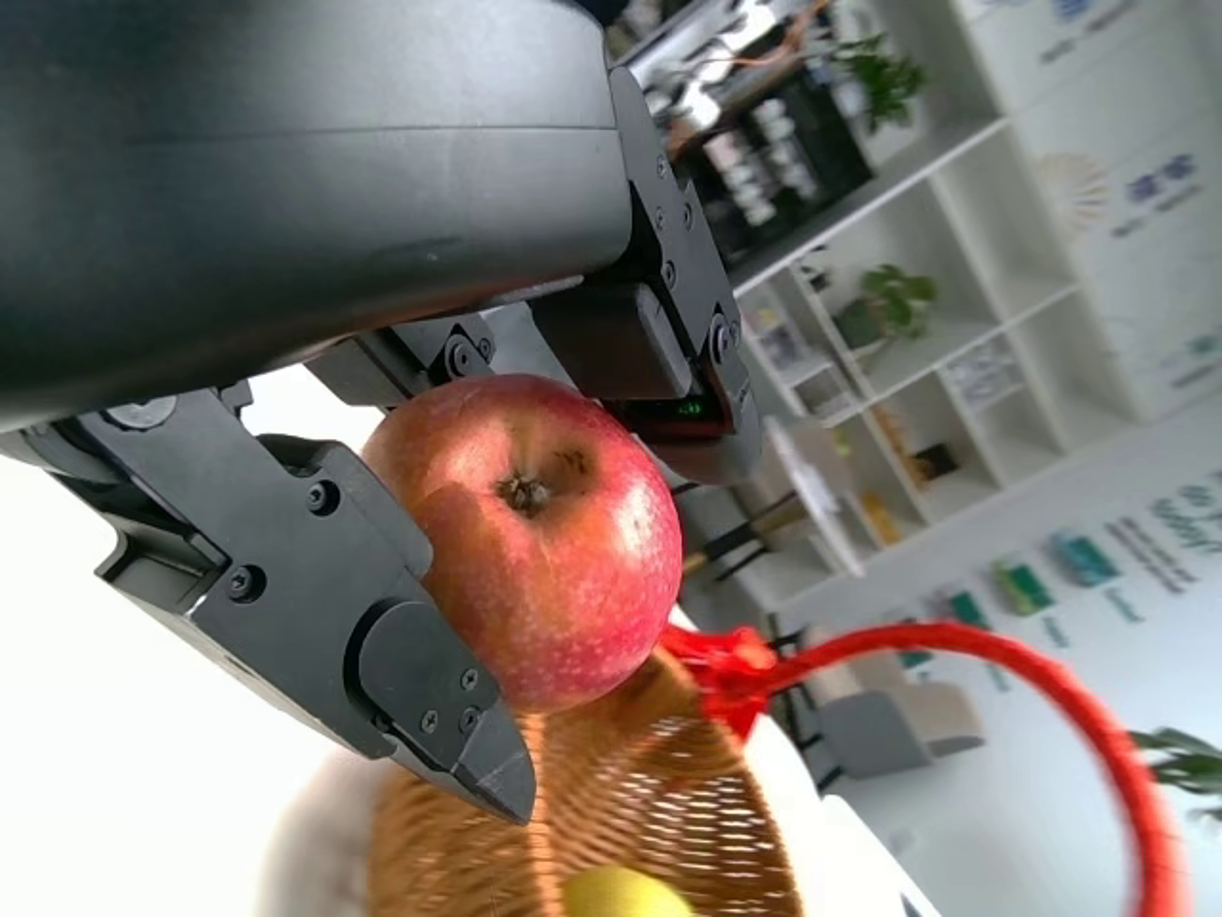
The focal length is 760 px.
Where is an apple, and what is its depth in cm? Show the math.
Pixel: (541, 505)
Edge pixels: (467, 378), (619, 682)
Size in pixels = sqrt((619 - 467)^2 + (682 - 378)^2) = 340 px
Actual size ≈ 6.5 cm
Distance from the camera = focal length * actual size / size in pixels = 760 * 6.5 / 340 = 14.5 cm
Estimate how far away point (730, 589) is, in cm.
356.8
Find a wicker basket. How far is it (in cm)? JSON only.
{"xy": [646, 788], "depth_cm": 32.0}
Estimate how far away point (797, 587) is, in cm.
370.3
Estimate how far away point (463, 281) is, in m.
0.077
